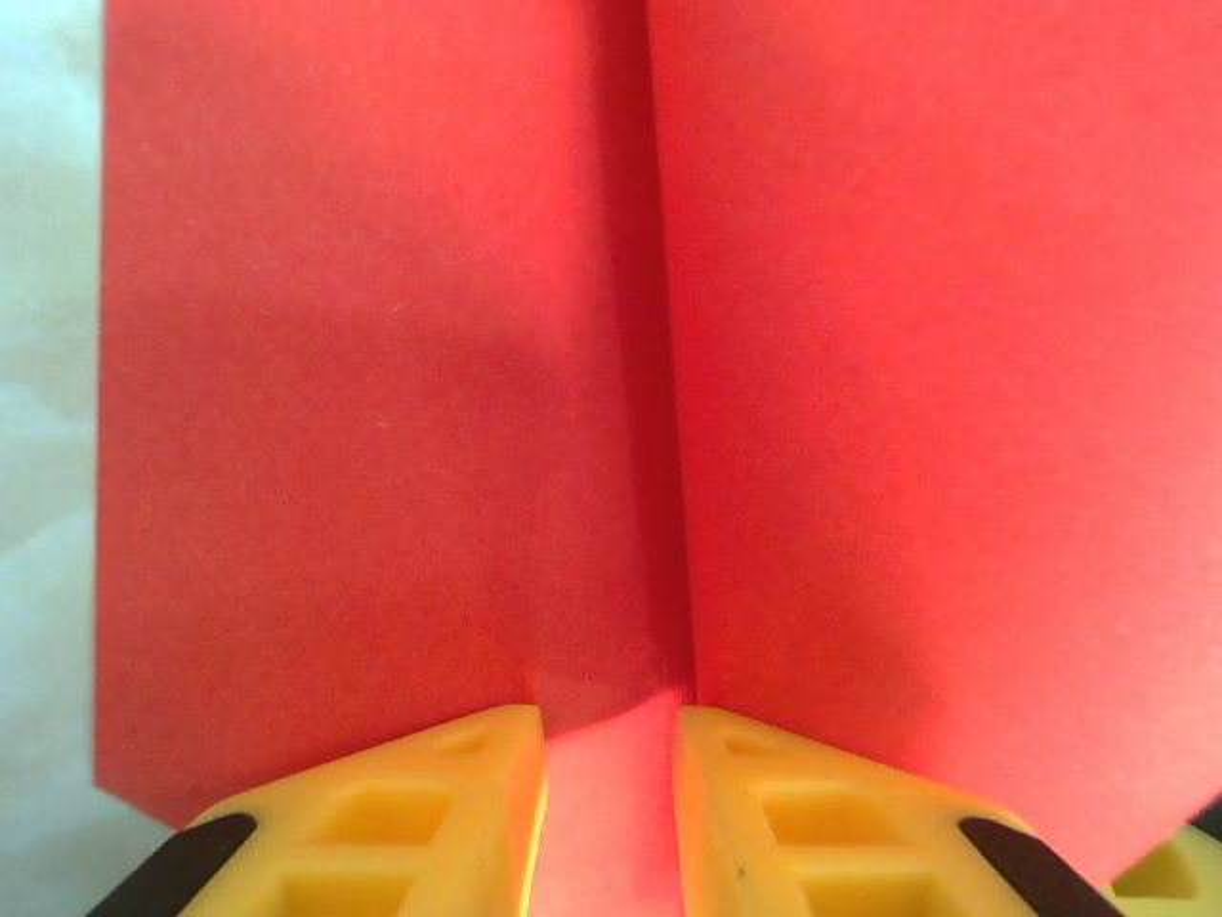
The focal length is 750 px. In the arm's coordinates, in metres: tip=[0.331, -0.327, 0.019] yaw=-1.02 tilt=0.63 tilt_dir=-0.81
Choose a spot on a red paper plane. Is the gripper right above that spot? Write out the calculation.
Red paper plane: pixel (365, 383)
Spot straight below the gripper: (605, 739)
Offset right in the image ≈ -0.025 m
Offset up in the image ≈ 0.048 m
Image right, in the arm's axes = (cos(yaw), sin(yaw)) = (cos(-1.02), sin(-1.02)) = (0.523, -0.852)
Image up, in the arm's axes = (-sin(yaw), cos(yaw)) = (0.852, 0.523)
Move = offset right × image right + offset up × image up = -0.025 × (0.523, -0.852) + 0.048 × (0.852, 0.523) = (0.028, 0.046) m
New position = tip + move = (0.331, -0.327) + (0.028, 0.046) = (0.359, -0.281) m
Distance to move = √(0.028² + 0.046²) = 0.054 m
Lined up (within 0.02 m)? 0.054 ≥ 0.02, so no
